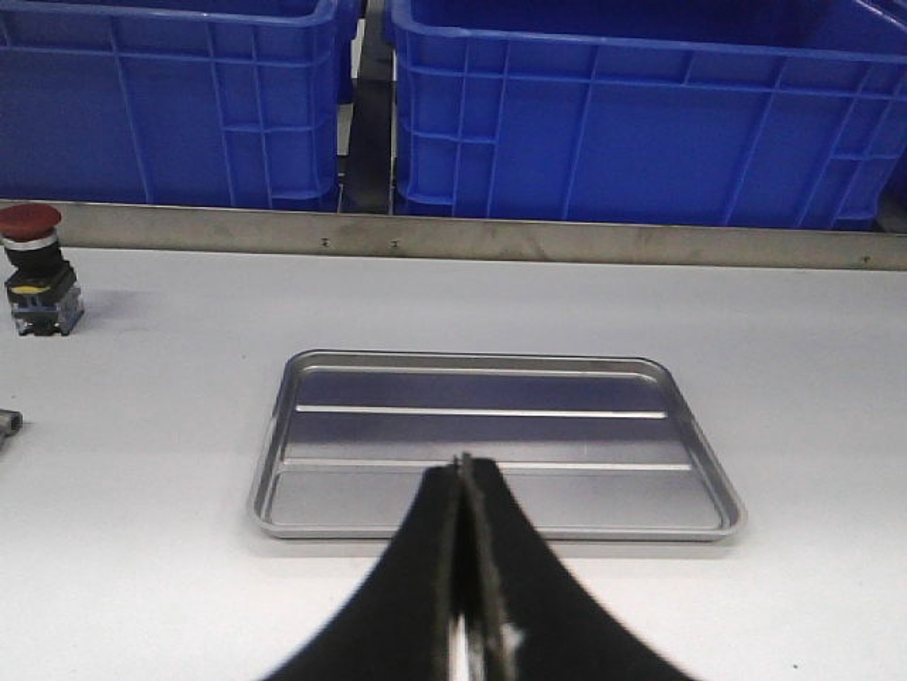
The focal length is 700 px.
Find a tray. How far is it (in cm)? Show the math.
Location: (597, 443)
Edge pixels: (267, 444), (709, 447)
Apparent size = √((709 − 267)² + (447 − 444)²) = 442 px
Physical size ≈ 23.9 cm
Depth = focal length × physical size / apparent size = 700 × 23.9 / 442 = 37.9 cm
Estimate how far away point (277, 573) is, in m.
0.304
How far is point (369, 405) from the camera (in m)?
0.406
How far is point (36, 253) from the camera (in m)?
0.424
